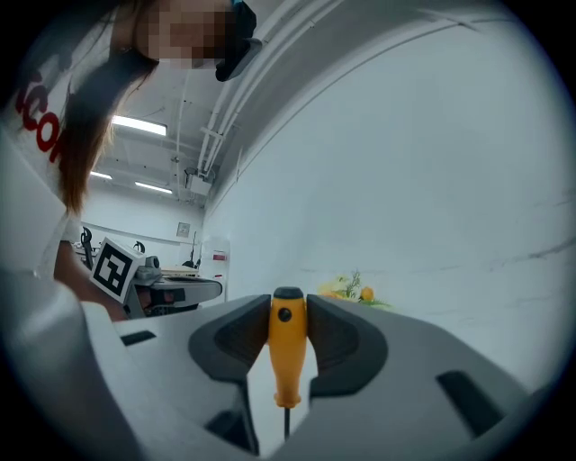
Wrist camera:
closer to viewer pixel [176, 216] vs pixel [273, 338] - pixel [273, 338]
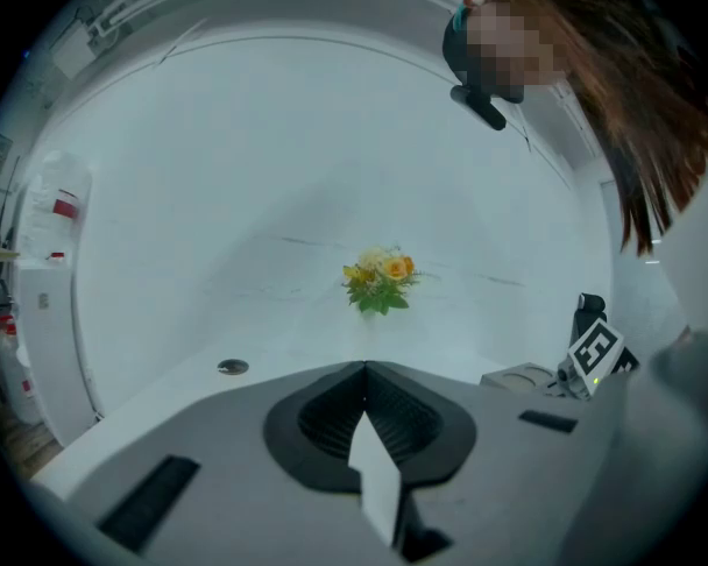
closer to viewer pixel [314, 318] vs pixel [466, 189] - pixel [314, 318]
